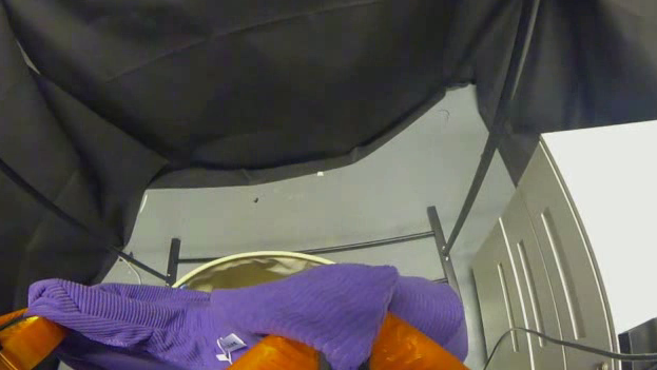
distance camera the surface at (x=226, y=151)
(Unit: centimeters) Return JSON. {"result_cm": 100.6}
If I'm looking through this camera, how far away is the surface at (x=198, y=13) in centimeters? Return JSON. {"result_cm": 68.2}
The surface at (x=319, y=155) is how far from the camera in centimeters? Return JSON. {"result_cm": 106.6}
